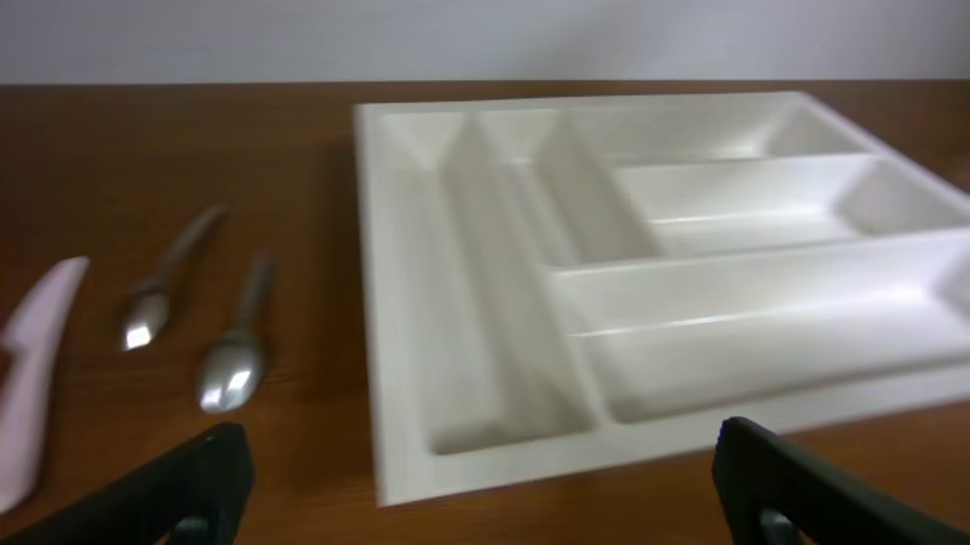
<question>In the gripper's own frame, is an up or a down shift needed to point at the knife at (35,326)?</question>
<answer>To aim directly at the knife at (35,326), the end effector must shift, in its own frame, down.</answer>
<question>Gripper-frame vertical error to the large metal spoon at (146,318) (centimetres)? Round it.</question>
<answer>The TCP, moving up or down in the gripper's own frame to center on the large metal spoon at (146,318), needs to go 7 cm down.</answer>
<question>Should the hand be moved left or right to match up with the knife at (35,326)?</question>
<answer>The lateral correction needed for the knife at (35,326) is to the left.</answer>
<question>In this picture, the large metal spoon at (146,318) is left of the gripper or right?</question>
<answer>Relative to the end effector, the large metal spoon at (146,318) falls on the left.</answer>
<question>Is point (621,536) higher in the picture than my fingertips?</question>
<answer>No.</answer>
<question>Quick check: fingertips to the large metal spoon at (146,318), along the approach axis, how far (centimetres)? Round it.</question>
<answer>In the pointing direction, the distance still to close between the jaws and the large metal spoon at (146,318) is 17 cm.</answer>
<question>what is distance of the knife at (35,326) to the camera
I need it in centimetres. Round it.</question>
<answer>The knife at (35,326) sits 28 cm from the camera.</answer>
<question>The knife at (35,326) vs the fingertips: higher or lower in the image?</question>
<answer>In the image, the knife at (35,326) appears higher than the fingertips.</answer>
